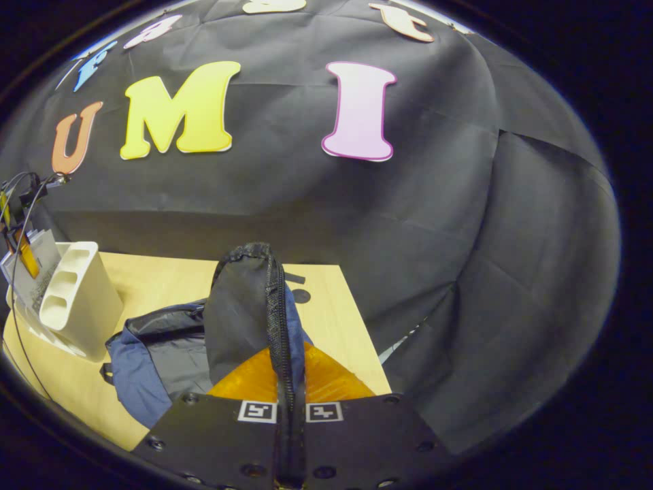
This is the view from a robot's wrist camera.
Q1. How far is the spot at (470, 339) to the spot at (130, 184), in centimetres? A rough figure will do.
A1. 117 centimetres

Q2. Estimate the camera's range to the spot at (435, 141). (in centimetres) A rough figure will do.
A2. 49 centimetres

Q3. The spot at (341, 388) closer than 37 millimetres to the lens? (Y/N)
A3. N

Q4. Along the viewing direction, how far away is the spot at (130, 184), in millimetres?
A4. 434 millimetres

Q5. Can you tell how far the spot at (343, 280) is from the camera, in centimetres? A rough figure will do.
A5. 66 centimetres

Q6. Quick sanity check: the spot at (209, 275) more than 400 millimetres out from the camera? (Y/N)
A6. Y

